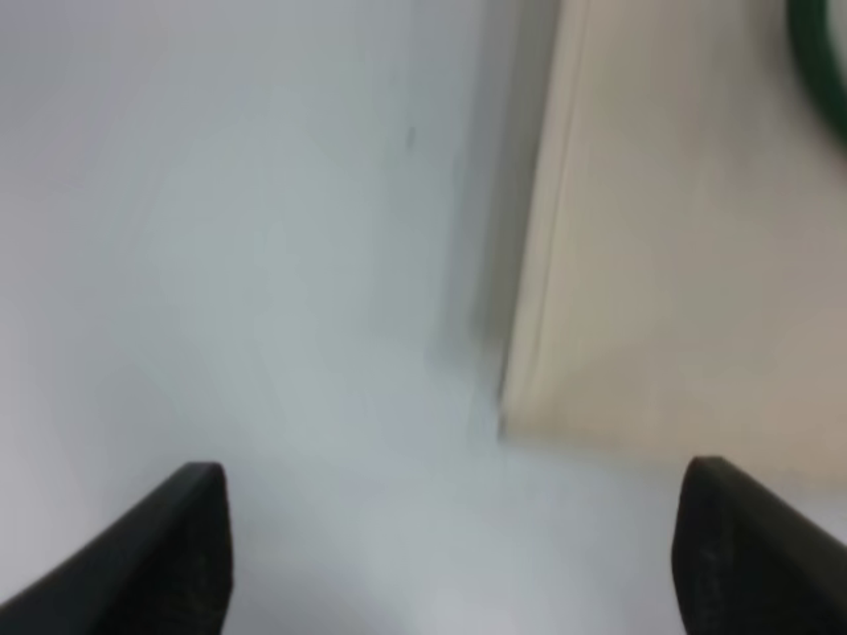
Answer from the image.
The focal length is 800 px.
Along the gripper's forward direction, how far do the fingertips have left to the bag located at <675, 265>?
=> Roughly 20.3 centimeters
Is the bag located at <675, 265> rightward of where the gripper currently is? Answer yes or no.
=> Yes
